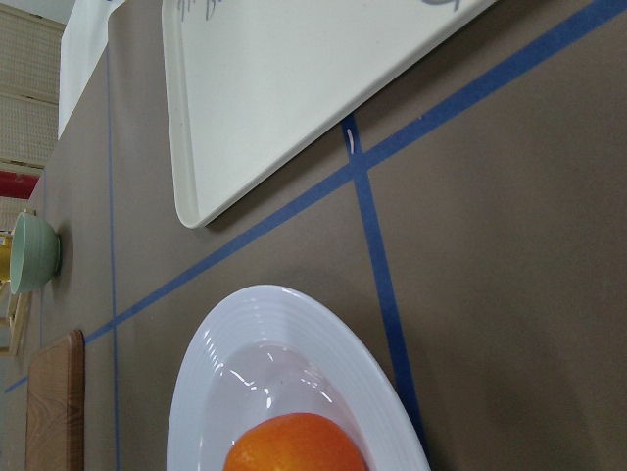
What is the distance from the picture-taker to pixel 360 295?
0.235 meters

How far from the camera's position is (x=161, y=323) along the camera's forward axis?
1.394 feet

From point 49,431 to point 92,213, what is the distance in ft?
1.065

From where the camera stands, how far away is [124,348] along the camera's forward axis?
492 mm

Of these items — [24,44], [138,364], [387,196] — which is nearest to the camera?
[387,196]

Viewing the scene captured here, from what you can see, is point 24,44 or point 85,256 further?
point 24,44

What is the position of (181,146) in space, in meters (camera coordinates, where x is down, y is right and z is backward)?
(-0.077, -0.117, -0.400)

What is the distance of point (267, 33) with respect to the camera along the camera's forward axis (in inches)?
12.61

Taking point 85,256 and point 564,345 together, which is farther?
point 85,256

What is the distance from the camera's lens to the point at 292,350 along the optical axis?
0.759 ft

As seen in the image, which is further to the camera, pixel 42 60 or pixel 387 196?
pixel 42 60

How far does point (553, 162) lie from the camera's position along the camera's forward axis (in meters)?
0.168

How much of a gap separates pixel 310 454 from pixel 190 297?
219mm

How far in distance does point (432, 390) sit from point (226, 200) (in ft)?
0.621

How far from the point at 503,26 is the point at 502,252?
0.307ft

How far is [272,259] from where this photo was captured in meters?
0.298

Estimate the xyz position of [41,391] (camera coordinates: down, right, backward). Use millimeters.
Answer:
(248, -432, -714)

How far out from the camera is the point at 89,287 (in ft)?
1.998

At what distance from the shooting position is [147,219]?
0.471m

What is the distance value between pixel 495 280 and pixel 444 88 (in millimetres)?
89

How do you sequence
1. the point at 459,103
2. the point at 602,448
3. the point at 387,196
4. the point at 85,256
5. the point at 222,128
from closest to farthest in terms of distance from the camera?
the point at 602,448 < the point at 459,103 < the point at 387,196 < the point at 222,128 < the point at 85,256

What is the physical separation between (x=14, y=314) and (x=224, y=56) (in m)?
0.969

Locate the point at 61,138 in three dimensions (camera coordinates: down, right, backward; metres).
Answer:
(-0.174, -0.464, -0.828)
